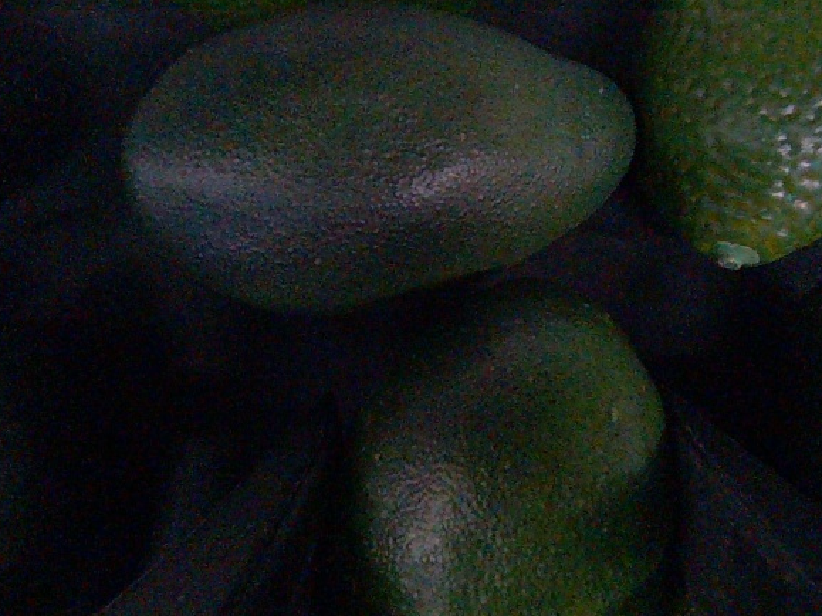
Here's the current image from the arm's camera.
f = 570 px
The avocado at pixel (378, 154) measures 4.6 centimeters across.
